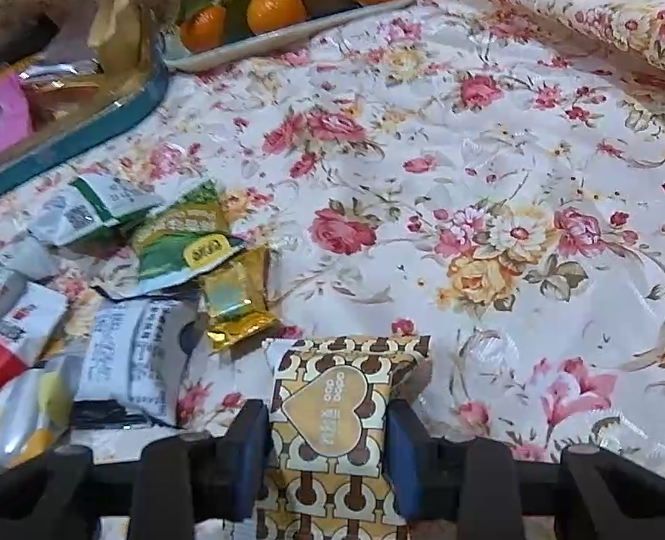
In this photo, does the spot at [369, 362] lie less than 60 millimetres from the point the shot was taken from? (Y/N) N.
What's the z-distance of the spot at [535, 359] from the camera? The z-distance from the camera to the spot at [535, 359] is 181 millimetres.
camera to the spot at [473, 467] distance pls The distance from the camera to the spot at [473, 467] is 84 millimetres.
The spot at [473, 467] and the spot at [61, 309]: distance? The spot at [473, 467] and the spot at [61, 309] sit about 221 millimetres from each other.
Of the spot at [61, 309] and the spot at [51, 527], which one is farther from the camera? Checking the spot at [51, 527] against the spot at [61, 309], the farther from the camera turns out to be the spot at [61, 309].
Can you tell how far the spot at [53, 264] is from the camera? Along the camera's viewing axis, the spot at [53, 264] is 286 millimetres out.
How far from the camera would you say the spot at [316, 123] is? Relative to the camera, the spot at [316, 123] sits at a depth of 296 millimetres.
